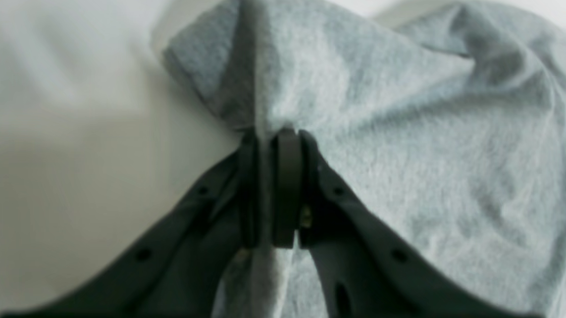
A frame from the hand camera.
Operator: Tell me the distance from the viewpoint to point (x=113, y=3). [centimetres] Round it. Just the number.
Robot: 11
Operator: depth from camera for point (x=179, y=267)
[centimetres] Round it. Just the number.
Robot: 6
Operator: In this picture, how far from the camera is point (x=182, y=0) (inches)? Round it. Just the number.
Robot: 5
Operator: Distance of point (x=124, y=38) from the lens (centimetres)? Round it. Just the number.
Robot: 12
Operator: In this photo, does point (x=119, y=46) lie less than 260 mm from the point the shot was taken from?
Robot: yes
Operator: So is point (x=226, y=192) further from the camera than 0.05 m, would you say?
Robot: yes
